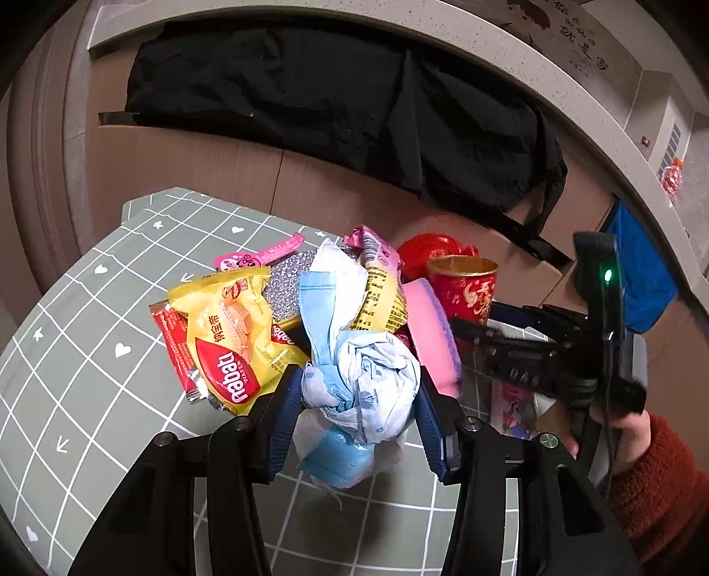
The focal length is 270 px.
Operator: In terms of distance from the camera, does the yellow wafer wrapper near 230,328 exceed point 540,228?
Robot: no
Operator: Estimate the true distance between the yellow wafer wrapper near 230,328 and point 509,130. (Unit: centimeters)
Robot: 32.6 cm
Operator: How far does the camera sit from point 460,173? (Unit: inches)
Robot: 10.6 in
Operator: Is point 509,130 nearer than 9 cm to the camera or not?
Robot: no
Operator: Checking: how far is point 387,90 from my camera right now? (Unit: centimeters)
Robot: 21.8 cm
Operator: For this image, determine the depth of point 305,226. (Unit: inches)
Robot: 13.5 in
